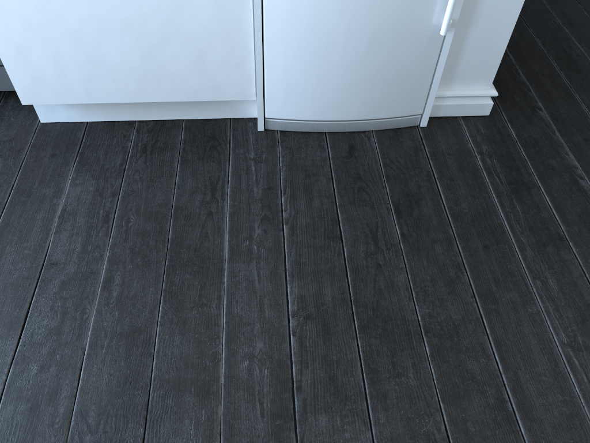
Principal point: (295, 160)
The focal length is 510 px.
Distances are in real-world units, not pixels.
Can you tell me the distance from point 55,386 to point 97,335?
144mm

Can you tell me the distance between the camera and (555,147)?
72.2 inches

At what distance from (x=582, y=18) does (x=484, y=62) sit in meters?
1.04

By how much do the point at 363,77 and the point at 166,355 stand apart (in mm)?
1020

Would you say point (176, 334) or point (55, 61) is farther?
point (55, 61)

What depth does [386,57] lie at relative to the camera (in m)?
1.62

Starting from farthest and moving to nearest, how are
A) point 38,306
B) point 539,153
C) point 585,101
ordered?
point 585,101 → point 539,153 → point 38,306

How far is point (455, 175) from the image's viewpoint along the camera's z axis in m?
1.73

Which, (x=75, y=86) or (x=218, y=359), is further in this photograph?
(x=75, y=86)

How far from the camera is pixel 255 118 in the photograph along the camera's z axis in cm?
190

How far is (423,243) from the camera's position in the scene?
1.53 meters

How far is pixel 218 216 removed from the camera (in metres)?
1.58

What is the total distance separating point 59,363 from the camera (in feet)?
4.12

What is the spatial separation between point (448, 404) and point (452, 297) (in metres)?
0.29

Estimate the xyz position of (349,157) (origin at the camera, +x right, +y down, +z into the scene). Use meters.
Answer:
(0.19, -0.01, 1.77)

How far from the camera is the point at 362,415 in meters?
1.19

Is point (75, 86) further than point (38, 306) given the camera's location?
Yes

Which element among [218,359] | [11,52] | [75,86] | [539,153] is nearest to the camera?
[218,359]

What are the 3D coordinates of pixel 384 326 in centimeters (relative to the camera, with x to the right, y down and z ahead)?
(24, 44, 135)

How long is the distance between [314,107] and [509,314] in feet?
2.88

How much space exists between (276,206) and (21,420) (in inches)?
33.5

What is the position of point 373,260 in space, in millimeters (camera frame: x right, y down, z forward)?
(228, 291, 1485)

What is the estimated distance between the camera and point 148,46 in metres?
1.56
